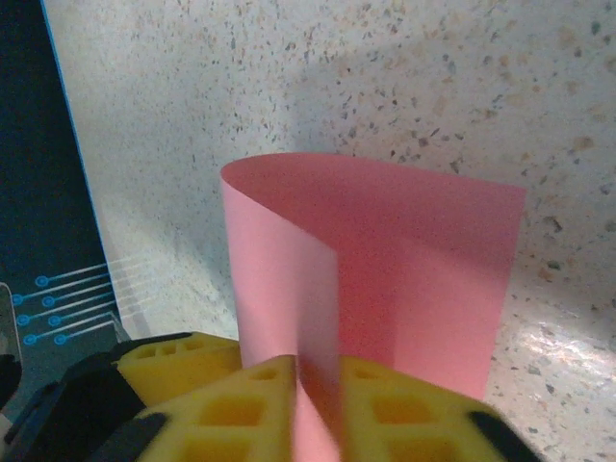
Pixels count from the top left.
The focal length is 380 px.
Operator: Along the viewing direction, how far away is the point at column 218, row 62 in mm? Reply in plain English.
Robot: The camera is 191mm from the point at column 218, row 62.
Operator: How far into the scene is the point at column 41, row 274, counting from the camera in mm? Reply in plain English.
Robot: Somewhere near 608mm.
Operator: From the camera's point of view, is the point at column 156, row 388 more than 300mm away?
Robot: No.
Operator: how far is the point at column 218, row 62 from the point at column 36, row 279 in real life
Use mm. Reply in plain English.
Robot: Estimated: 596mm.
Operator: Which sits further from the lens, the point at column 166, row 108 or the point at column 33, row 146? Reply in plain English.
Robot: The more distant is the point at column 33, row 146.
Operator: Tell me the distance from the viewpoint to the point at column 36, row 279. Use mm. Reply in plain English.
Robot: Its depth is about 605mm.
